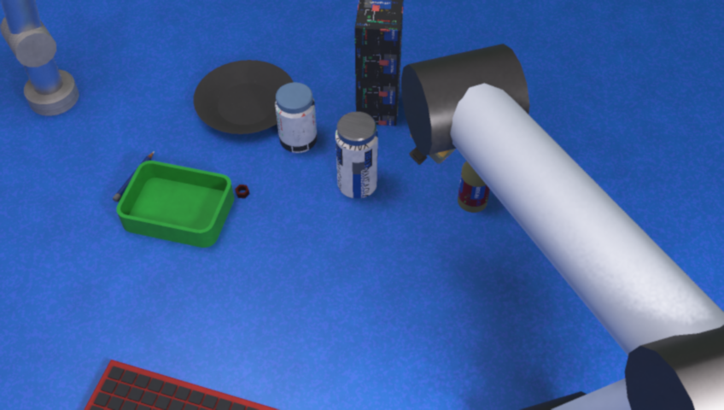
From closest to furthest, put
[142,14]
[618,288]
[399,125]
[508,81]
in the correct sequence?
[618,288]
[508,81]
[399,125]
[142,14]

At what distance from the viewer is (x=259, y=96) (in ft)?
4.57

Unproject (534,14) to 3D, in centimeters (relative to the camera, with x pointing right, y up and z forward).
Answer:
(31.8, 35.1, 152.3)

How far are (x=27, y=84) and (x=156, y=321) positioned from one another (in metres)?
0.51

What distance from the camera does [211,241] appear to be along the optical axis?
1.21m

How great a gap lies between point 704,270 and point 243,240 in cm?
67.1

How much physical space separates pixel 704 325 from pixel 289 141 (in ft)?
2.76

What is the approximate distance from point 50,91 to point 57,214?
0.753ft

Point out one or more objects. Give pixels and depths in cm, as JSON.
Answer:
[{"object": "tray", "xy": [176, 203], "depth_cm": 126.0}, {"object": "plate", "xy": [240, 96], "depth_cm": 139.4}]

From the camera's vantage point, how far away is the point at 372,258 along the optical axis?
47.32 inches

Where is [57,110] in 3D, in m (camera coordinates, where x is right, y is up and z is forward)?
(-0.504, 0.156, 1.365)

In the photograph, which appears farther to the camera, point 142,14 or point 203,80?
point 142,14

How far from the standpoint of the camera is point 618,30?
1497 mm

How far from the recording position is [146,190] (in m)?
1.28

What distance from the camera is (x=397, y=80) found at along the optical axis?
1274 mm

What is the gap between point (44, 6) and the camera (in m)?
1.54

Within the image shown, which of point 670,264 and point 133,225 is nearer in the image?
point 670,264

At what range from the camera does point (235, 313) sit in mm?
1148
